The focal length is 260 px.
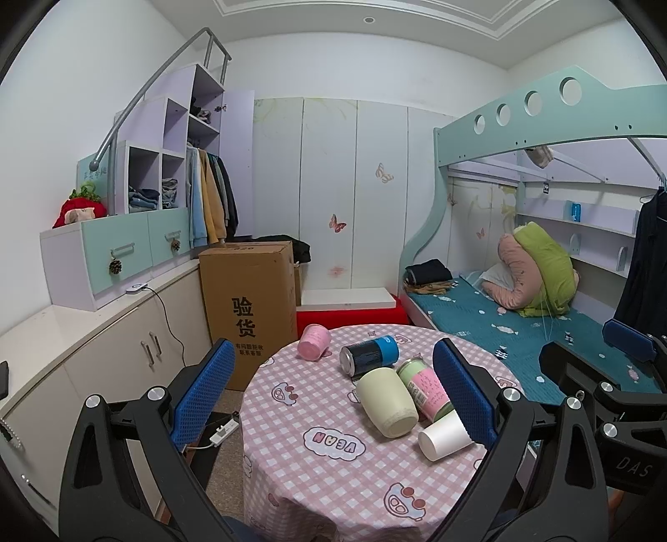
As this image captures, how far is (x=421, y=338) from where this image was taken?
0.634 meters

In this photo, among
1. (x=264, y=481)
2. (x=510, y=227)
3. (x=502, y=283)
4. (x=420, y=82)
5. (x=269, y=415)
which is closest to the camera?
(x=264, y=481)

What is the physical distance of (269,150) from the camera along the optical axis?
5.517 ft

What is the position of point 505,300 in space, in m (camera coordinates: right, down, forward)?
(1.117, 0.207, 1.398)

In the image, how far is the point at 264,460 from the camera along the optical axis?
284 millimetres

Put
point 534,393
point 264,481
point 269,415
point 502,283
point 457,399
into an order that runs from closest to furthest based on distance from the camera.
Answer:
point 457,399, point 264,481, point 269,415, point 534,393, point 502,283

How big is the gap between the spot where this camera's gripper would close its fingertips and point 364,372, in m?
0.423

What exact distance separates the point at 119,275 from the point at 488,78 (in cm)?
305.9

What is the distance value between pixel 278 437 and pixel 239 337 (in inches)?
39.61

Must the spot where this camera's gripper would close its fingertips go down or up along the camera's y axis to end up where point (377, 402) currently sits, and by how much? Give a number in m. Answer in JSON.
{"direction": "down", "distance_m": 0.167}

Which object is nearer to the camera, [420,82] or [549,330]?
[549,330]

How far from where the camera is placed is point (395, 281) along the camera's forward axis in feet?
6.526

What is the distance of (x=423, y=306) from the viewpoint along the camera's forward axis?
1523 mm

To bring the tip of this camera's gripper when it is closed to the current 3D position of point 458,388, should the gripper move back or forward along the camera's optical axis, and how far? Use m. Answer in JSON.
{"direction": "back", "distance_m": 0.048}

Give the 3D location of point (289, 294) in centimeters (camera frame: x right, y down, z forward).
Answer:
(-23.0, 13.2, 129.7)

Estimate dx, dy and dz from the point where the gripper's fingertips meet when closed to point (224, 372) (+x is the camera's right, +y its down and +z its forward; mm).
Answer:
(-48, 11, -33)

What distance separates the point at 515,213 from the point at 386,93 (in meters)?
1.544

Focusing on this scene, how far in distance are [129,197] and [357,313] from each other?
141.1cm

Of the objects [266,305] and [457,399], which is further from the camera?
[266,305]

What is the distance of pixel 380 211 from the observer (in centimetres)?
184.9

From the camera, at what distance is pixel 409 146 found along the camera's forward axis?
1.738 m

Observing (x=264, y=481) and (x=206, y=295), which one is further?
(x=206, y=295)

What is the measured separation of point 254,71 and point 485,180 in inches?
82.33

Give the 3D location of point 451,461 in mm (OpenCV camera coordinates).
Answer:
(170, 281, 264)

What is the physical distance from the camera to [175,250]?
107.2cm

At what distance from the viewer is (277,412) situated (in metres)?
0.389

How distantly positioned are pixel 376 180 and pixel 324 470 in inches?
71.23
